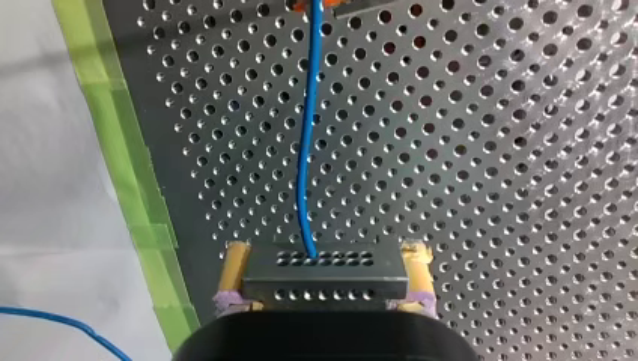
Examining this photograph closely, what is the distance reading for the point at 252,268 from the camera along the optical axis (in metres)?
0.108

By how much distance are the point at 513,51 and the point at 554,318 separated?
0.225 m

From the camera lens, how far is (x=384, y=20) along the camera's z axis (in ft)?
0.992

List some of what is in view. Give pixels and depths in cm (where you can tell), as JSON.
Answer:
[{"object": "dark perforated connector block", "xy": [324, 279], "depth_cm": 10.3}, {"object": "thin blue cable", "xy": [304, 151]}]

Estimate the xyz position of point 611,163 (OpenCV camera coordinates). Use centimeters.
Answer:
(20.2, -2.1, 31.6)

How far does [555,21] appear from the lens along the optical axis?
28.4 cm

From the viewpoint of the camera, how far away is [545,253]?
0.353 metres

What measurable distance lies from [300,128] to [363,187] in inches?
2.63

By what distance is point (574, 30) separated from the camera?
0.285 meters

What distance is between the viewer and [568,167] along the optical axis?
32.3 cm

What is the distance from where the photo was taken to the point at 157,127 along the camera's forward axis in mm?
358

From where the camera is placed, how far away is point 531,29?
28.9 centimetres

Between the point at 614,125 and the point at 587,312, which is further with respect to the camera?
the point at 587,312

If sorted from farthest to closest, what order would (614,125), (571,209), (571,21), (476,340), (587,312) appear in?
(476,340) → (587,312) → (571,209) → (614,125) → (571,21)

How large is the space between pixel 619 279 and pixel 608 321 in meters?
0.041

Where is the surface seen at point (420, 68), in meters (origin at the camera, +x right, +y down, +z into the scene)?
(0.069, -0.086, 0.314)

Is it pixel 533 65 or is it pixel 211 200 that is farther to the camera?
pixel 211 200
